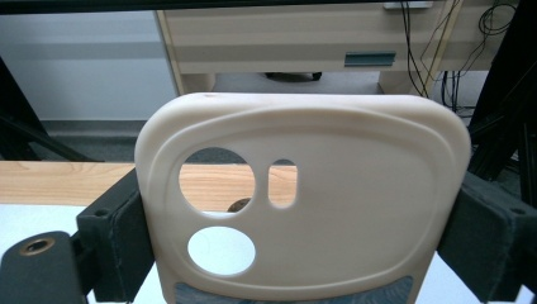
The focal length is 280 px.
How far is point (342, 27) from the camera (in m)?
1.139
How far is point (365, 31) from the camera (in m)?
1.140
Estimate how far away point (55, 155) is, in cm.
142.1
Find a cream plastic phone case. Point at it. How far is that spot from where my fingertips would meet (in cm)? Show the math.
Where the fingertips would meet: pixel (289, 167), depth ≈ 11.2 cm
Cream plastic phone case: pixel (304, 203), depth ≈ 7.0 cm
Forward = object depth − fingertip depth = 7.0 − 11.2 = -4.2 cm
Right of the fingertips ≈ 0.1 cm
Down from the fingertips ≈ 0.7 cm
Distance = √(forward² + right² + down²) = √((-4.2)² + 0.1² + 0.7²) = 4.3 cm
